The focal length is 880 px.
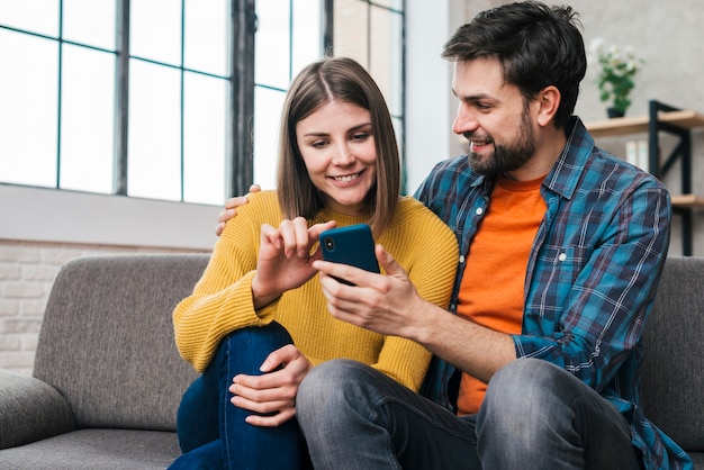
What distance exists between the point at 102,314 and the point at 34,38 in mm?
1756

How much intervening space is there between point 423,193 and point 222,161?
8.30 ft

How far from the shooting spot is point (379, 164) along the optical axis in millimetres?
1658

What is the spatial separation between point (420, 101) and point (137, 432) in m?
3.68

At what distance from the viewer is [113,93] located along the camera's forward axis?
3.77m

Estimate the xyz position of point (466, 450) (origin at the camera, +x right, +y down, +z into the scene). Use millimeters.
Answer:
(181, 342, 1402)

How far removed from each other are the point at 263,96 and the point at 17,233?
162 centimetres

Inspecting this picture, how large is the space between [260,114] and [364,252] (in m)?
3.21

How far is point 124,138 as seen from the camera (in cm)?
377

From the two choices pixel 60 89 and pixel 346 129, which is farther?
pixel 60 89

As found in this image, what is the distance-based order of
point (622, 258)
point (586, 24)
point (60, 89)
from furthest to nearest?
point (586, 24)
point (60, 89)
point (622, 258)

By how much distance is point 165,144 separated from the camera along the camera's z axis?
157 inches

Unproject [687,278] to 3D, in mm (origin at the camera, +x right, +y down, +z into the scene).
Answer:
(741, 96, 1947)

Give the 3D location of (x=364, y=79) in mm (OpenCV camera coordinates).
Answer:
(25, -299, 1691)

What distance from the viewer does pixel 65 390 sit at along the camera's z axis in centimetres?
212

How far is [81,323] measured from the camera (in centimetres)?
216

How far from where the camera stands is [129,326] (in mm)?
2141

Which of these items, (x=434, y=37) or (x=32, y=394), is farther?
(x=434, y=37)

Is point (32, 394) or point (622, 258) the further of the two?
point (32, 394)

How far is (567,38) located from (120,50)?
2.51 metres

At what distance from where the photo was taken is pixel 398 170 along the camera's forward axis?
1.71 metres

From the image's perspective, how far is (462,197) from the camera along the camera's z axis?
5.86ft

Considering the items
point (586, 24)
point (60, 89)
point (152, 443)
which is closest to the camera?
point (152, 443)
